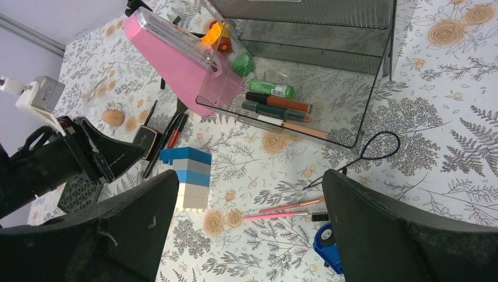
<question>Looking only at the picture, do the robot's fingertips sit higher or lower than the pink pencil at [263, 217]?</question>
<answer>higher</answer>
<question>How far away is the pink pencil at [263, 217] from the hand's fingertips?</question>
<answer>256mm</answer>
